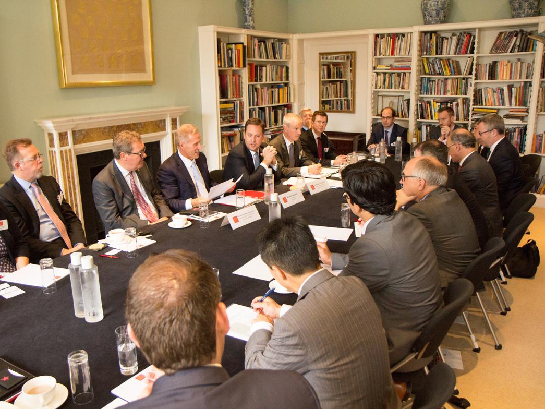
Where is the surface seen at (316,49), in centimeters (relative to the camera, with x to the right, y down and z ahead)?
(79, -275, 858)

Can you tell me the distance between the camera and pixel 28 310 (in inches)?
81.7

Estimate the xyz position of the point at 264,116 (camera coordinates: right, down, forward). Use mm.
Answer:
(-137, -1432, 7847)

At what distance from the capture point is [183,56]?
6322 mm

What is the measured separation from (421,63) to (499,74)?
1.13m

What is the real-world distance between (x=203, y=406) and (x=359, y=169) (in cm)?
165

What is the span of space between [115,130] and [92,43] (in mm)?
935

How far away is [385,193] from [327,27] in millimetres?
6845

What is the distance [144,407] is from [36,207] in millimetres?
2836

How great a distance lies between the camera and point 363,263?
2.22 metres

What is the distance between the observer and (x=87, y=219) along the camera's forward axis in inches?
208

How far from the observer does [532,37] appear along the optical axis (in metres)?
4.64

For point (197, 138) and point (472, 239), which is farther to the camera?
point (197, 138)

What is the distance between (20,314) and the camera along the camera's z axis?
2.03 meters

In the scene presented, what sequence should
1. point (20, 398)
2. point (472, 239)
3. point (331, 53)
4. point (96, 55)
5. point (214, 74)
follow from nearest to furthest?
point (20, 398) → point (472, 239) → point (96, 55) → point (214, 74) → point (331, 53)

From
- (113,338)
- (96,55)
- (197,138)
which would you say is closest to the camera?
(113,338)

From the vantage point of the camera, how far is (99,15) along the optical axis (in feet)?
16.7

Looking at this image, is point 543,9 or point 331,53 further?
point 331,53

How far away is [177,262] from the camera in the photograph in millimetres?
1194

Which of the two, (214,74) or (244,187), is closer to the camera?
(244,187)

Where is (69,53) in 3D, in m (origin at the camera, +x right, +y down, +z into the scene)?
(-2.07, -1.54, 4.86)

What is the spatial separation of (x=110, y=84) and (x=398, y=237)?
420cm

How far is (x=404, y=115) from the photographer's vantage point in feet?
26.0
